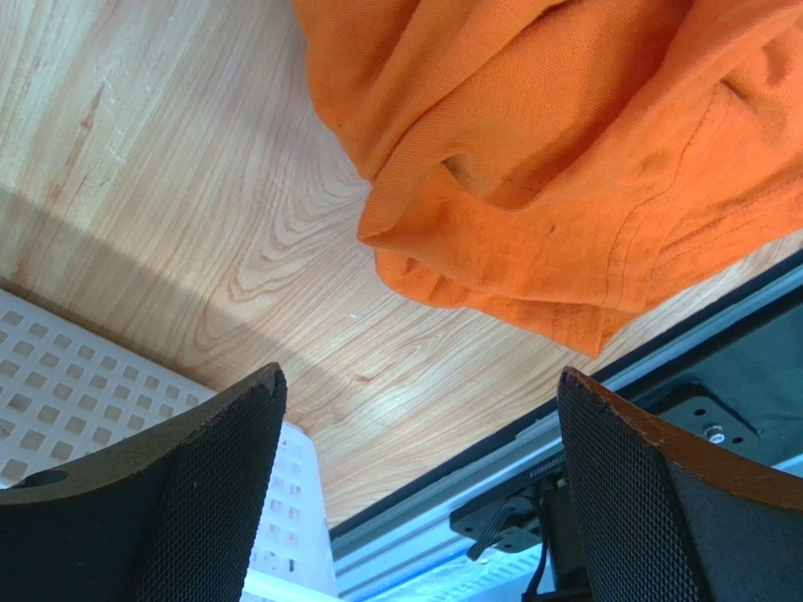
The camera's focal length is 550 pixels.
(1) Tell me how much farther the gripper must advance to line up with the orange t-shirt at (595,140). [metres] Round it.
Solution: 0.08 metres.
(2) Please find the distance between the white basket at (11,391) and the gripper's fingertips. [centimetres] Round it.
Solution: 17 centimetres.
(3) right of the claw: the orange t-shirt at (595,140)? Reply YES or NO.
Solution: YES.
